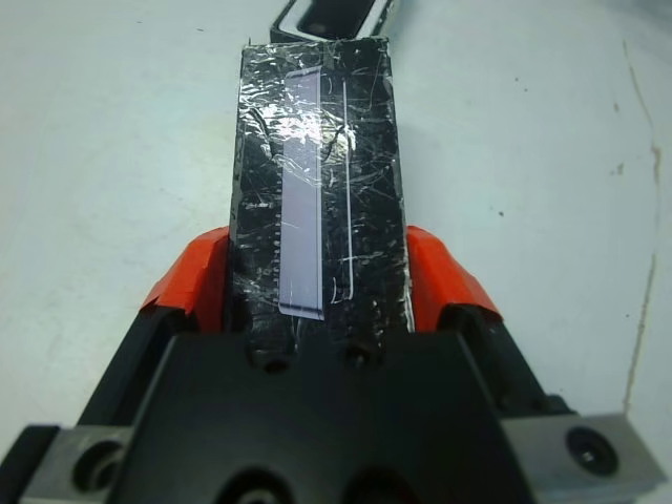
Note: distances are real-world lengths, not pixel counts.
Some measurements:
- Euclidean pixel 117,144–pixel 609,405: 9.0 in.
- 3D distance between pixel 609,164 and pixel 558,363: 4.6 in.
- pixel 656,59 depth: 8.2 in.
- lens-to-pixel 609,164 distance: 6.4 in.
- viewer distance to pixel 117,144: 5.5 in.
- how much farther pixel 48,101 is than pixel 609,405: 1.1 in.
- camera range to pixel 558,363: 4.8 in.
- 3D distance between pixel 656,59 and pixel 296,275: 12.2 in.
